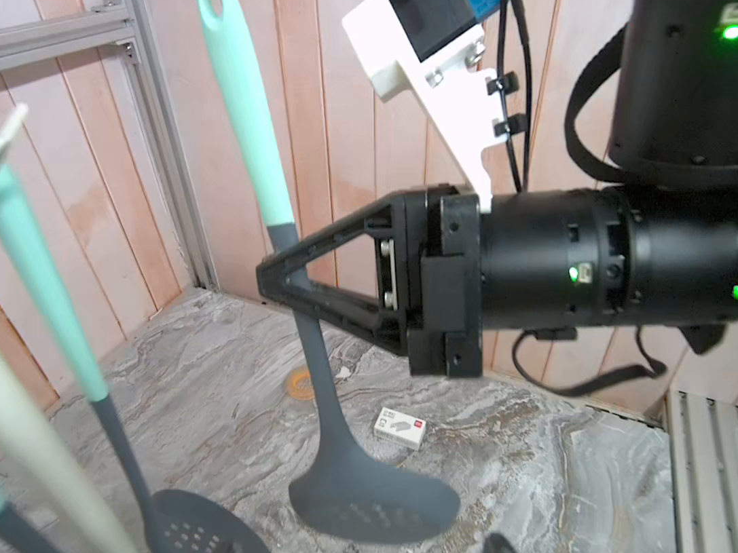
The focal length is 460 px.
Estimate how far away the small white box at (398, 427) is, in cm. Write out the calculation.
Physical size ~ 5.8 cm
Opposite edges: (375, 420), (423, 436)
Size in the image = sqrt((423 - 375)**2 + (436 - 420)**2) = 51 px
Distance from the camera = focal length * physical size / size in the image = 460 * 5.8 / 51 = 52.3 cm
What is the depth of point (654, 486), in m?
0.476
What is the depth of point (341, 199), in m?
0.626
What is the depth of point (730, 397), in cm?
54.5
